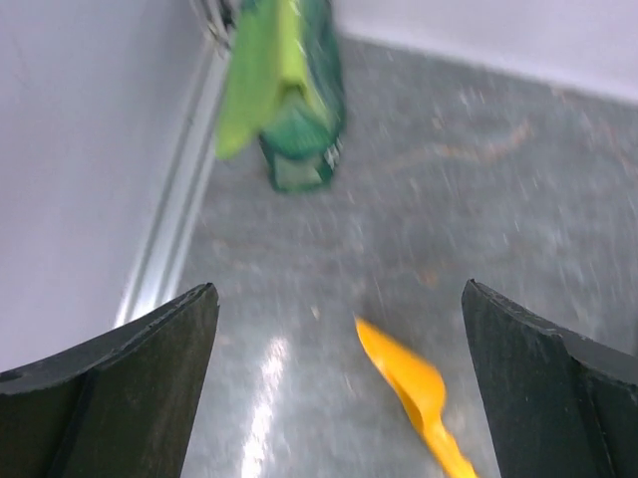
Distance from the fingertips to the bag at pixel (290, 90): one hundred seventy-seven millimetres.
